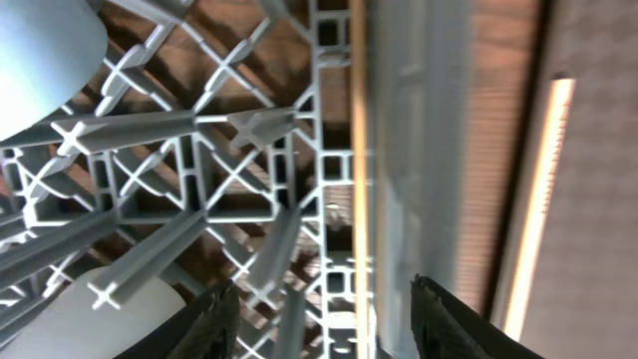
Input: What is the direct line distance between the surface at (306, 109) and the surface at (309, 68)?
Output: Roughly 0.9 inches.
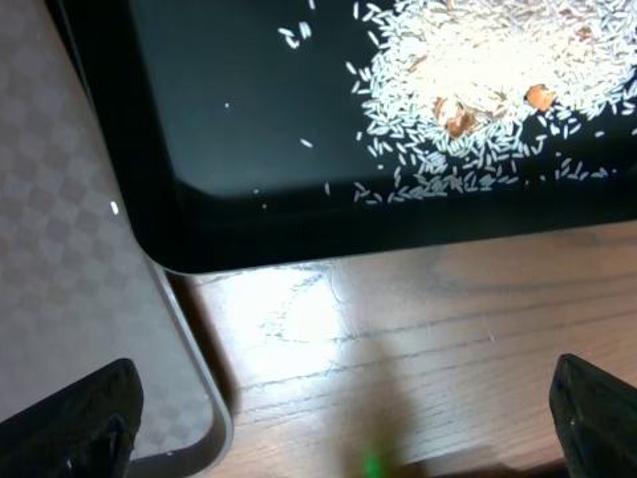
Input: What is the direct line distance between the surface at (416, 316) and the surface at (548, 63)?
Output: Roughly 6.0 inches.
